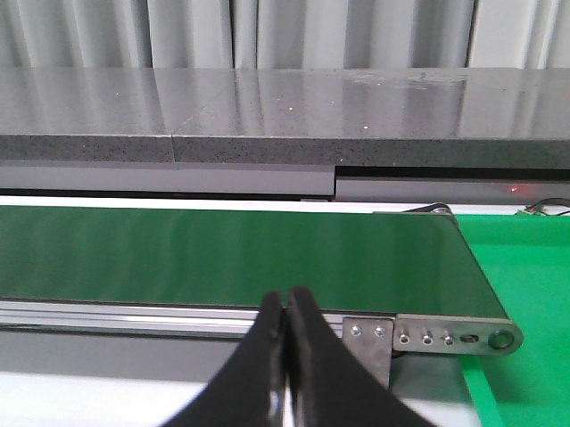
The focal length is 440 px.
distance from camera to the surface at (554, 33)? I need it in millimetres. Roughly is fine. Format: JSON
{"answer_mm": 1082}
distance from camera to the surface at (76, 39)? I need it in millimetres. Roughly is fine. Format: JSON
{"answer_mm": 1185}
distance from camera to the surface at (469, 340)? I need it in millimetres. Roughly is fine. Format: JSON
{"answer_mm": 293}
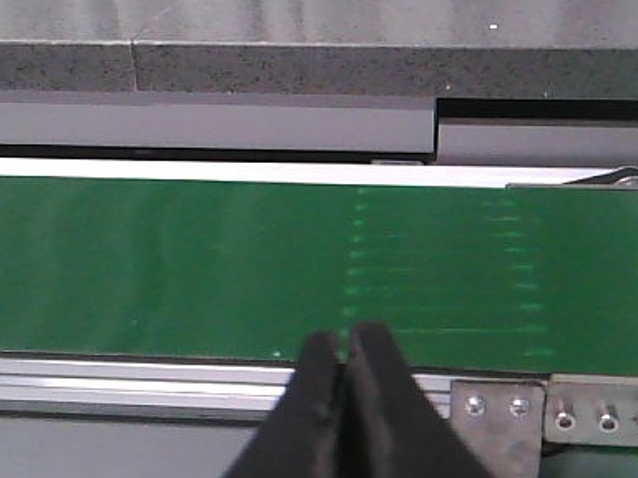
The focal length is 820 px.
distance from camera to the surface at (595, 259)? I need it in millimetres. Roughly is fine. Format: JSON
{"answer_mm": 363}
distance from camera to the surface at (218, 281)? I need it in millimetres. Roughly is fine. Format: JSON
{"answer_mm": 357}
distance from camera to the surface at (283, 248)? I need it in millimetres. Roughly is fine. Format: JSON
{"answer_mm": 379}
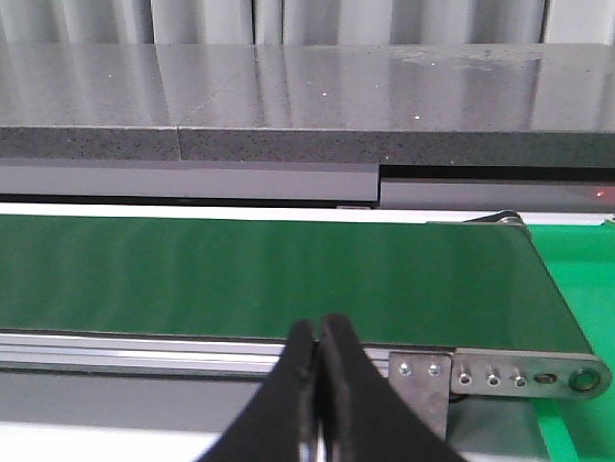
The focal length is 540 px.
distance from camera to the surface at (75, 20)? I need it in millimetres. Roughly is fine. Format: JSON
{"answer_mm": 1191}
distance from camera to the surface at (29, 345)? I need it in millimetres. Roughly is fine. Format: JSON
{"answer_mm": 318}
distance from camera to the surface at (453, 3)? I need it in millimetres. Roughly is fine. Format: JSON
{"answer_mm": 1110}
